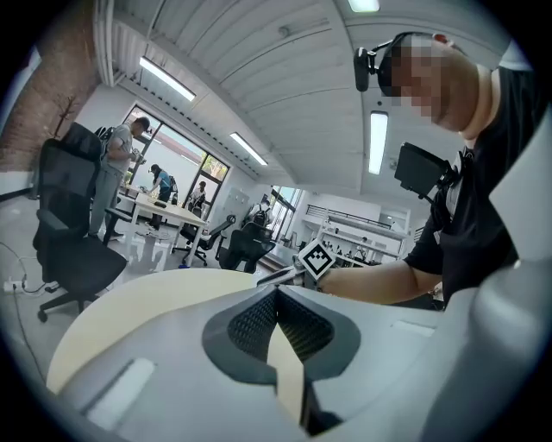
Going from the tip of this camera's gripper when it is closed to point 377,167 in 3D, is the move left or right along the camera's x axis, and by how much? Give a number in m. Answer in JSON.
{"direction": "right", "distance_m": 1.612}

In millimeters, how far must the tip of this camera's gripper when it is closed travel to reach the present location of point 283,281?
225

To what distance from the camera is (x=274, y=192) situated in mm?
4915

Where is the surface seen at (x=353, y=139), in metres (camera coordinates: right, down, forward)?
(1.286, -1.366, 1.779)

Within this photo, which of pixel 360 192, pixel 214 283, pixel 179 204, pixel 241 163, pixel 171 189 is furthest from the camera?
pixel 241 163

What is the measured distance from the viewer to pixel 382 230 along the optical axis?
244.8 centimetres

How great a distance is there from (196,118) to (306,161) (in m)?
3.08

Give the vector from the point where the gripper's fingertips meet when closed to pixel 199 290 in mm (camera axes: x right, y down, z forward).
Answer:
(-286, 199, 293)

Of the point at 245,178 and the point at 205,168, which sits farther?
the point at 245,178

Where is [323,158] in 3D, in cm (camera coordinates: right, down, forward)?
(103.6, -138.6, 262.3)

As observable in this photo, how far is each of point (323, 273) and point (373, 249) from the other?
3.06 meters

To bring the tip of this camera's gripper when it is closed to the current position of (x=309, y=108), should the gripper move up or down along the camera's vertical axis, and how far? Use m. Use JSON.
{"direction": "up", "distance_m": 1.748}

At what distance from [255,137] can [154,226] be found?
297.4cm

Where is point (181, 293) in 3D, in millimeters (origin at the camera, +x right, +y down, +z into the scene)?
(-312, 238, 343)

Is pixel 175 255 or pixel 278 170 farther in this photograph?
pixel 278 170

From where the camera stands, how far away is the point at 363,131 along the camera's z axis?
144.8cm

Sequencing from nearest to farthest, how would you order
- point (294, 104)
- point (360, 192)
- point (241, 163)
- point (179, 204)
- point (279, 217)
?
1. point (294, 104)
2. point (360, 192)
3. point (179, 204)
4. point (241, 163)
5. point (279, 217)

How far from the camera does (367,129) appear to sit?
1.42m

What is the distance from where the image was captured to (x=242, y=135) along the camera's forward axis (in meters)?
2.87

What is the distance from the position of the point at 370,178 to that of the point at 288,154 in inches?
79.76

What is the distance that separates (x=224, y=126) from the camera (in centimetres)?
264.3

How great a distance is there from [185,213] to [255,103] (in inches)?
86.11

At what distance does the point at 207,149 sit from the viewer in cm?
357.5

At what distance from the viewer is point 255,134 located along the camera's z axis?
2.39 m

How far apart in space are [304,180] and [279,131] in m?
2.02

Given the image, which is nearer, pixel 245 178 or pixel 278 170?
pixel 278 170

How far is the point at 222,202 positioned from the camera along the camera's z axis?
4060 millimetres
